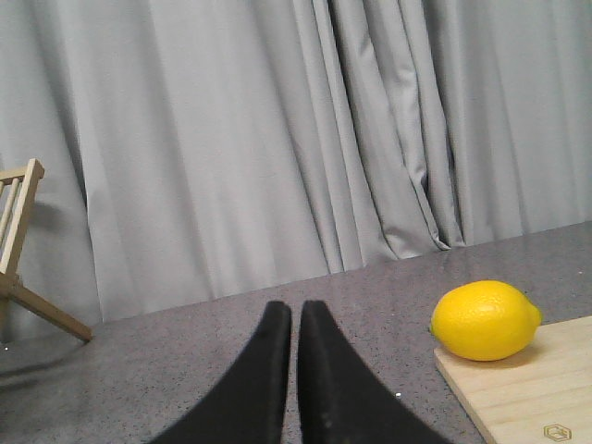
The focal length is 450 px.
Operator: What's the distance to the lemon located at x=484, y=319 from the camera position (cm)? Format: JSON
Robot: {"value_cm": 37.2}
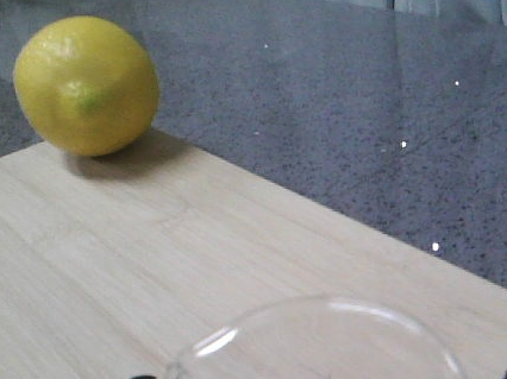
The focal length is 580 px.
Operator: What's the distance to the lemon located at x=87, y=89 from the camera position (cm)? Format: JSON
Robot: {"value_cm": 25.8}
